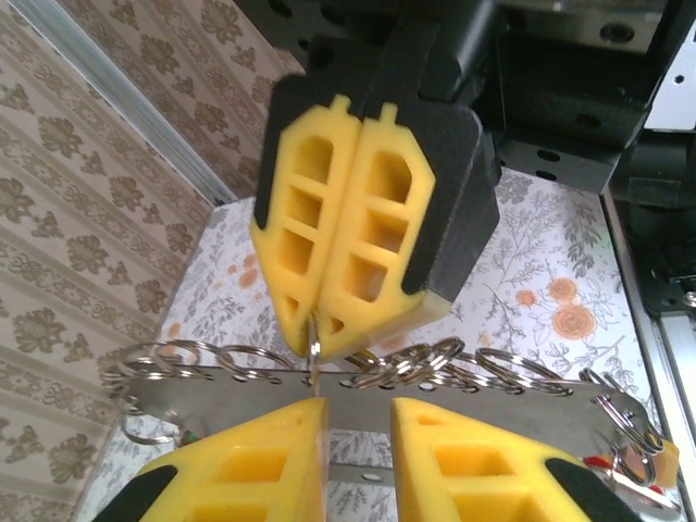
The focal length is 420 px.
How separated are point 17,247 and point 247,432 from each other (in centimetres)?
70.9

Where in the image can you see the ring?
(313, 352)

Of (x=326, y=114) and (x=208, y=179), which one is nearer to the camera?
(x=326, y=114)

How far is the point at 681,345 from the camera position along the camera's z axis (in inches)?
15.04

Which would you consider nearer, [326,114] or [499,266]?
[326,114]

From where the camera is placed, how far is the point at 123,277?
0.745 meters

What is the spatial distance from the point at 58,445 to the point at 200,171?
1.843ft

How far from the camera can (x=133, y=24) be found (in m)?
0.680

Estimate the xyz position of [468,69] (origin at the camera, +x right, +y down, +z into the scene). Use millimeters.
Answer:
(23, -38, 82)

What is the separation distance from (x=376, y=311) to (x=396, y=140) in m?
0.038

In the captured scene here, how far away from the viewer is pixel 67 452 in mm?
622

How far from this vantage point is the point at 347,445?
0.468 m

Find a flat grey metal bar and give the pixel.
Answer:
(522, 406)

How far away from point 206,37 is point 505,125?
0.709 meters

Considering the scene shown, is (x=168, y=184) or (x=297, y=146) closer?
(x=297, y=146)

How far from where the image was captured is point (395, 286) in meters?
0.094

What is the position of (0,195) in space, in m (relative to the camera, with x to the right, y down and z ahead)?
(-0.502, -0.095, 0.599)

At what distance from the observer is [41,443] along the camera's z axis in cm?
59.6

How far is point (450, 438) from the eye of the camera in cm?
7.1
